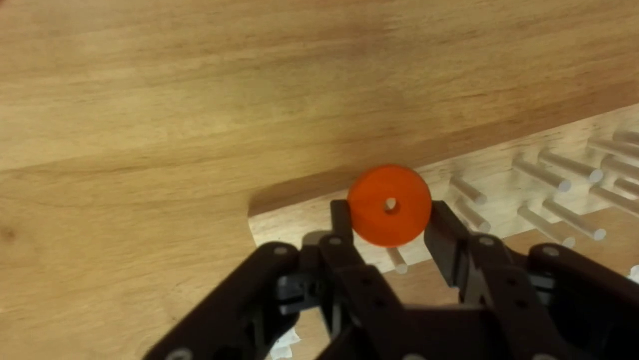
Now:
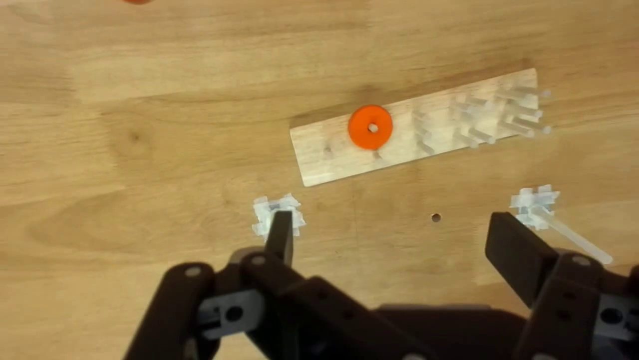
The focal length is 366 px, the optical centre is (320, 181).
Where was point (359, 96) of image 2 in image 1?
[376, 146]
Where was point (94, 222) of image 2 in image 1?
out of view
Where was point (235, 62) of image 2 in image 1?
[163, 103]
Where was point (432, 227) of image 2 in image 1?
hidden
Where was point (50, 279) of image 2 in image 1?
out of view
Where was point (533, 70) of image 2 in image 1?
out of view
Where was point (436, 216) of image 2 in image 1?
hidden
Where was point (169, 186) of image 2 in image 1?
[77, 303]
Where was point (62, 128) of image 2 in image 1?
out of view
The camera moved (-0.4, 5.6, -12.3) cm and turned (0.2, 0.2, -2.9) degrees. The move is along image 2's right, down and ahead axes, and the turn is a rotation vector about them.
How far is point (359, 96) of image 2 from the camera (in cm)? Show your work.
Match in image 1: (376, 146)
Lens distortion: small
With the camera's turn undone = (376, 146) rotated by (-0.2, -0.2, 2.9) degrees = (376, 150)
Parallax in y = 150 - 96 = 54 px
Pixels from centre = 150 - 181 = -31 px
Depth = (focal length · move down - pixels from centre · move ahead) / parallax = (366 · 5.6 - (-31) · (-12.3)) / 54 = (2049.6 - 381.3) / 54 = 1668.3 / 54 = 30.9 cm
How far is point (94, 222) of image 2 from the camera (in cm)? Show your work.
Match in image 1: out of view, so can't triangulate
Estimated depth ≈ 33.0 cm
